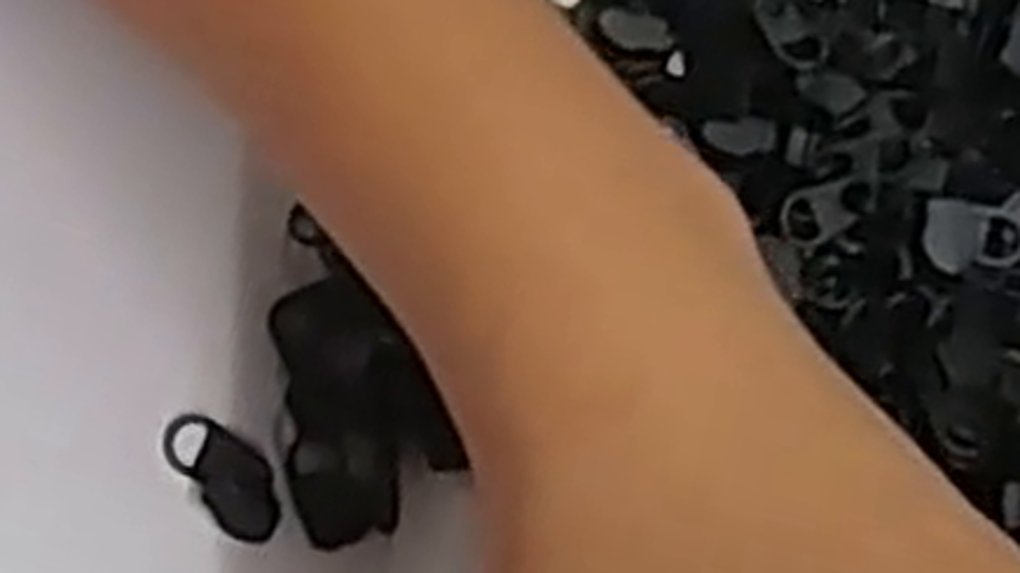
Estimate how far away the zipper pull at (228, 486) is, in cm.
31.6
